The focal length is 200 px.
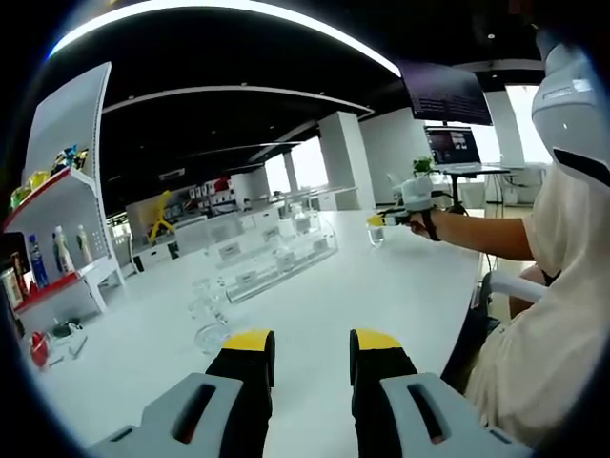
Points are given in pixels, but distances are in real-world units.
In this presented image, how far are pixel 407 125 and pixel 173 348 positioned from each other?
18.360ft

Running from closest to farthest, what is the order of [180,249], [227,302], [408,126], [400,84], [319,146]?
1. [227,302]
2. [180,249]
3. [400,84]
4. [408,126]
5. [319,146]

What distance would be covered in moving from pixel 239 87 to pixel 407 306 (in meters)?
3.271

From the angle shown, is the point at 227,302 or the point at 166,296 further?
the point at 166,296

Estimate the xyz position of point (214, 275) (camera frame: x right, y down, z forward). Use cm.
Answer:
(-21.7, 9.6, 41.0)

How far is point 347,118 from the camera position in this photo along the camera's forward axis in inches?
169.74

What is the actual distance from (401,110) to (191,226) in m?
5.361

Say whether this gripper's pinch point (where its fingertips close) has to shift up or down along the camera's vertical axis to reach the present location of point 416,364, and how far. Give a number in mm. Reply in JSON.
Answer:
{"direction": "down", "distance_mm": 97}

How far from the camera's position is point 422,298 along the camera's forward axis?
277mm

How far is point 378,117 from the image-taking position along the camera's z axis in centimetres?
469.9

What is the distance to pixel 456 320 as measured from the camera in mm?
203

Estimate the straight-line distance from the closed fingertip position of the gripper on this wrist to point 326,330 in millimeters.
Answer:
171

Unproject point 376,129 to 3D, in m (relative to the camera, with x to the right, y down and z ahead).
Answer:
(1.805, -2.871, 4.873)

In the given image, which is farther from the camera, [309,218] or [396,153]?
[396,153]

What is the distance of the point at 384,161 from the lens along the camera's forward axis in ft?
16.424

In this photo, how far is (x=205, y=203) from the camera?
497.1 centimetres

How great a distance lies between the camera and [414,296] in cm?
28.8

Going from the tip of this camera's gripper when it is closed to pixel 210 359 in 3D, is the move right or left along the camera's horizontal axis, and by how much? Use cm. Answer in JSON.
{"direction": "left", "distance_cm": 14.9}

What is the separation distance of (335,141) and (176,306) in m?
4.787

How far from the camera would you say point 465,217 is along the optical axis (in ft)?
1.091

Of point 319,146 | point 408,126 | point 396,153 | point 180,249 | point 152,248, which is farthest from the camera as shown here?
point 319,146

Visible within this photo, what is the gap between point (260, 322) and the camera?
0.317 meters

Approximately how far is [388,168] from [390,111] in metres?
1.680

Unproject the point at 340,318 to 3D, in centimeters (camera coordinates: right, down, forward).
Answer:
(4.6, 13.2, 28.8)

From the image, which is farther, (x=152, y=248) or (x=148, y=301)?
(x=152, y=248)

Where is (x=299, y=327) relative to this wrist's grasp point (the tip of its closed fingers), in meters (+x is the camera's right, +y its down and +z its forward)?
(-0.015, 0.096, 0.161)

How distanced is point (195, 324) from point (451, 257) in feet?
1.830
